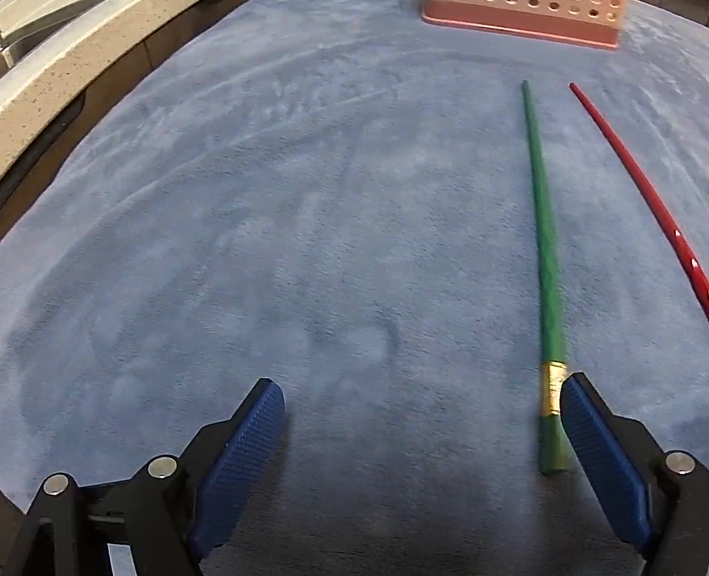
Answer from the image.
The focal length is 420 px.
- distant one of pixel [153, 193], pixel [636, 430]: pixel [153, 193]
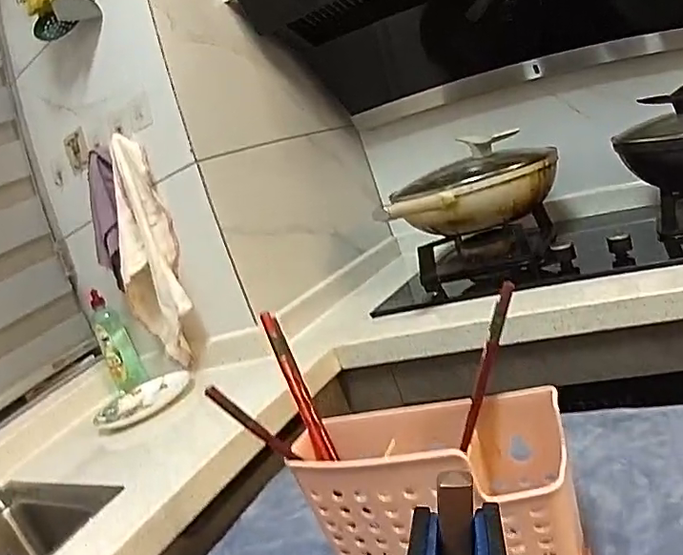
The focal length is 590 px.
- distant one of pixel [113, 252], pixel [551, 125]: pixel [551, 125]
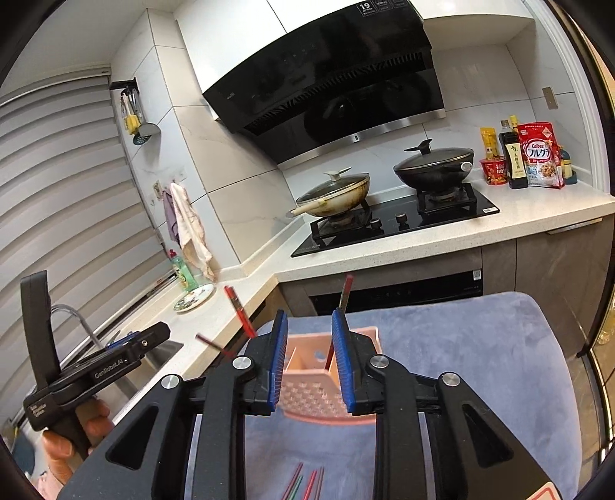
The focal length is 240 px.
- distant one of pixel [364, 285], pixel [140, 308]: pixel [140, 308]
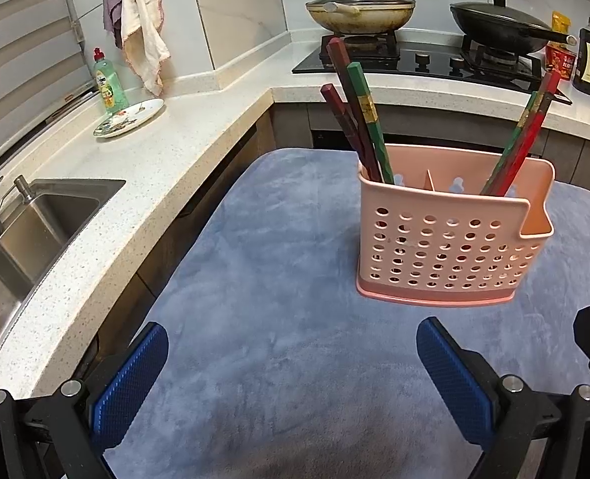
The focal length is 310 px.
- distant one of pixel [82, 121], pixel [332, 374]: pixel [82, 121]
